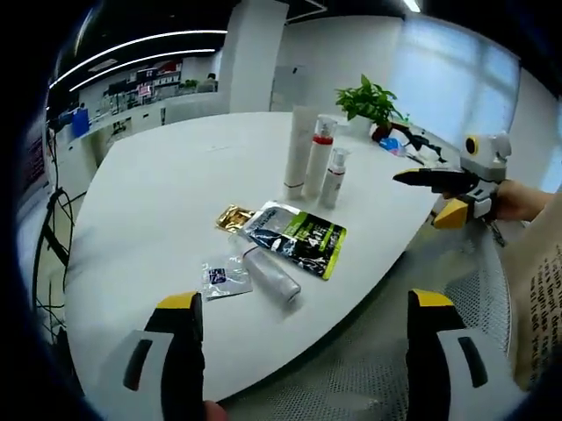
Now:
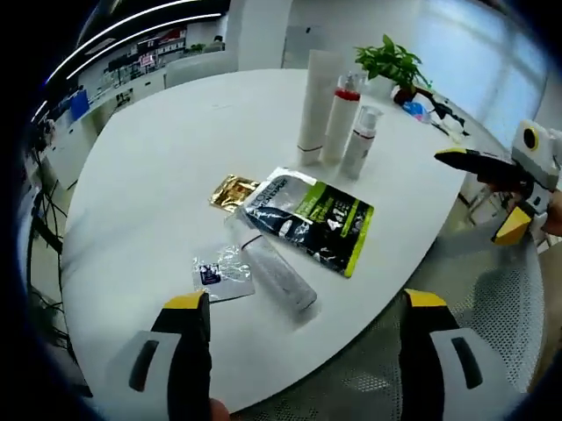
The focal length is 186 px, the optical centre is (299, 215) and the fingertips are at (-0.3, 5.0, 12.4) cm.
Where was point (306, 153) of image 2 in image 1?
[291, 188]
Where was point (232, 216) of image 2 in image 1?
[234, 234]
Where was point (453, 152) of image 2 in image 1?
[408, 172]
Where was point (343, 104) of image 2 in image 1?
[320, 148]
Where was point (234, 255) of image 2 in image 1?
[236, 263]
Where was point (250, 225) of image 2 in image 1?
[249, 240]
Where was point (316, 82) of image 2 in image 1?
[298, 132]
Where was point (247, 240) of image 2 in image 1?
[247, 250]
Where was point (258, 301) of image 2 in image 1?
[255, 297]
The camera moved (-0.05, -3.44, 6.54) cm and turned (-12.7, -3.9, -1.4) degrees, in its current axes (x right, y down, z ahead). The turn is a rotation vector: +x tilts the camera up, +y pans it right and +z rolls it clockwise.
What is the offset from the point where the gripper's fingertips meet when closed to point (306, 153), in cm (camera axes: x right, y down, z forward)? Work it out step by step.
Same point in image 1: (291, 188)
Lens distortion: small
Corrected for the turn = (291, 188) rotated by (12.7, 3.9, 1.4) degrees = (305, 144)
Disparity in y = 144 - 153 = -9 px, too small to triangulate
Estimated depth: about 27.6 cm
Right of the camera: about 1.2 cm
Down from the camera: about -9.6 cm
From the fingertips = (right, down, depth) - fingertips = (1.2, -9.6, 27.6) - (-0.3, 5.0, 12.4) = (1.5, -14.6, 15.2) cm
If I closed now, would that point be between the fingertips? no
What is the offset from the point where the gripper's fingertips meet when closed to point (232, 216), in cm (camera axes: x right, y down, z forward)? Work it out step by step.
Same point in image 1: (234, 234)
Lens distortion: small
Corrected for the turn = (234, 234) rotated by (12.7, 3.9, 1.4) degrees = (248, 191)
Disparity in y = 191 - 216 = -25 px
Pixels from centre = 191 - 215 = -24 px
Depth = (focal length * move down - pixels from centre * move ahead) / disparity = (186 * (-3.44) - (-24) * 6.54) / (-25) = (-639.84 - (-156.96)) / (-25) = -482.88 / (-25) = 19.3 cm
Right of the camera: about -7.3 cm
Down from the camera: about 0.1 cm
From the fingertips = (right, down, depth) - fingertips = (-7.3, 0.1, 19.3) - (-0.3, 5.0, 12.4) = (-7.0, -4.9, 6.9) cm
If I closed now, would that point be between the fingertips? no
